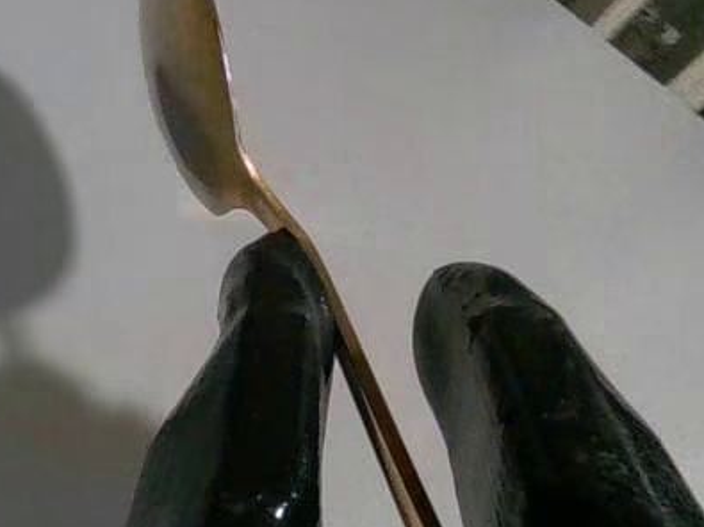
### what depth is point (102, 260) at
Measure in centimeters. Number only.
13.5

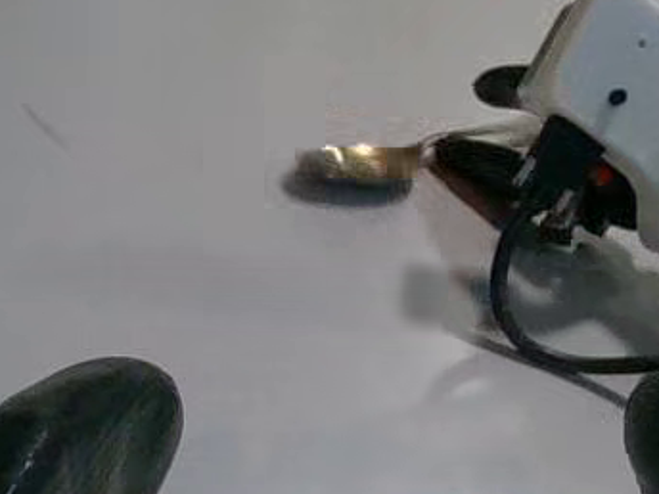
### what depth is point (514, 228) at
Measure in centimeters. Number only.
26.5

